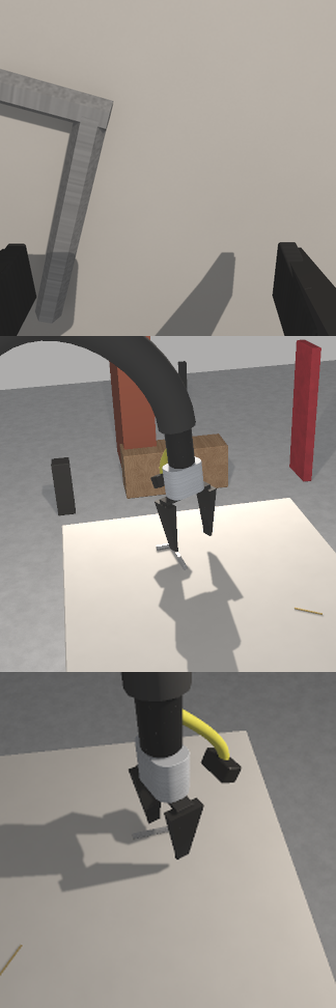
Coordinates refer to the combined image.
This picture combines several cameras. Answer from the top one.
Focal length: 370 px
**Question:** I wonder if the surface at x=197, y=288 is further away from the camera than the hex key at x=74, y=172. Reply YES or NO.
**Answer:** YES.

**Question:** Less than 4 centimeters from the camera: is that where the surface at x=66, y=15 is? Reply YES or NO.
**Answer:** NO.

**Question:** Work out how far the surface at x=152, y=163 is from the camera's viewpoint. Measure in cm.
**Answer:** 12.5 centimeters.

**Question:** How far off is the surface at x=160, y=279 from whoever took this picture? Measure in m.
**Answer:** 0.147 meters.

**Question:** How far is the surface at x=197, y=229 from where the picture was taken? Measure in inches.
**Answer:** 5.4 inches.

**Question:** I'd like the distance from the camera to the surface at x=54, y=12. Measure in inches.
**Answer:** 4.1 inches.

